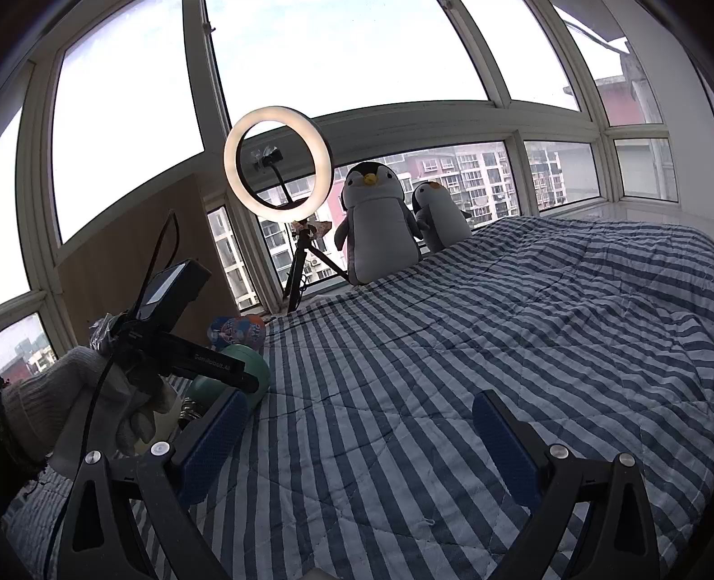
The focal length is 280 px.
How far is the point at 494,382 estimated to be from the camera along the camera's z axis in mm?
223

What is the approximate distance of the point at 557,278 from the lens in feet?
1.157

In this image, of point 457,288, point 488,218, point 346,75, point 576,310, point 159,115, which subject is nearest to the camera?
point 576,310

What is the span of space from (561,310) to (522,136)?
80.2cm

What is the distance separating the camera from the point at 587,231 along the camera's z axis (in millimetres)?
403

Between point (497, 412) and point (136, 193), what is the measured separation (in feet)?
2.699

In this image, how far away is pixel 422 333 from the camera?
351 mm

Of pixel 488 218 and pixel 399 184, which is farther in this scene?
pixel 488 218

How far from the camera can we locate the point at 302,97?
2.039 ft

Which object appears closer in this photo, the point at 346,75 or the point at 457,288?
the point at 457,288

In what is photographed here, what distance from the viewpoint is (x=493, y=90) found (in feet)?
2.305

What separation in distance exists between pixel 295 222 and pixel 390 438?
1.552ft

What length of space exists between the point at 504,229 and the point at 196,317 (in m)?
0.754

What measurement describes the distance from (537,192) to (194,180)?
112.4 centimetres

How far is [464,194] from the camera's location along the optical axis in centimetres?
80.6

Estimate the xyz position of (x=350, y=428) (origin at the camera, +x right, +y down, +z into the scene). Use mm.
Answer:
(-6, 123, 227)

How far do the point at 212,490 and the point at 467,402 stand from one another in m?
0.245

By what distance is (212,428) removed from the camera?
0.253 ft

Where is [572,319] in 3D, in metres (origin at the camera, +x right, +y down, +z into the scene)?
(0.251, 0.029, 0.252)

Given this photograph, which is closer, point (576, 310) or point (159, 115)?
point (576, 310)

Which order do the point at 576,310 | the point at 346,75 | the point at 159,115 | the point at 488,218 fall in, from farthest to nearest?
the point at 488,218 → the point at 346,75 → the point at 159,115 → the point at 576,310

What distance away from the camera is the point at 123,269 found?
514mm

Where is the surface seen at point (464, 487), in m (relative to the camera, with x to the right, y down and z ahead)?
(0.070, 0.126, 0.136)
